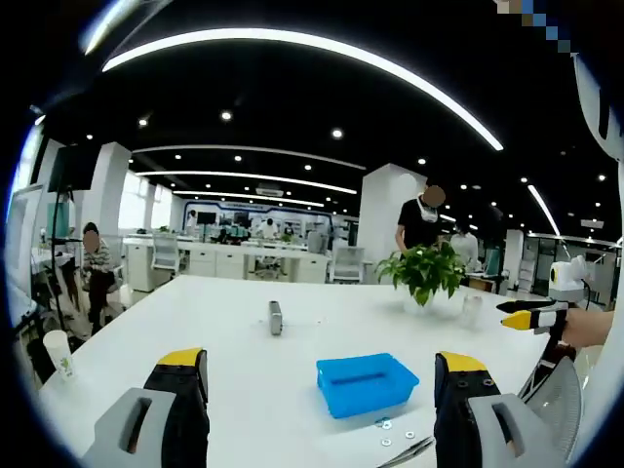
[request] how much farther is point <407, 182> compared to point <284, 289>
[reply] 2.14 m.
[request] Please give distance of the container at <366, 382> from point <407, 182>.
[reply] 3.47 m.
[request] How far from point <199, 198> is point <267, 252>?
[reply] 4.29 m.
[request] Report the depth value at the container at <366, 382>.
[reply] 0.36 m.
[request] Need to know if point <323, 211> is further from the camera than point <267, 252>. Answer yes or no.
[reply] Yes.
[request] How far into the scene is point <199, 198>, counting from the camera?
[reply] 5.41 m.
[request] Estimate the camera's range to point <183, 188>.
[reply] 5.20 m.
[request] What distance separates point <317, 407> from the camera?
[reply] 0.28 m.
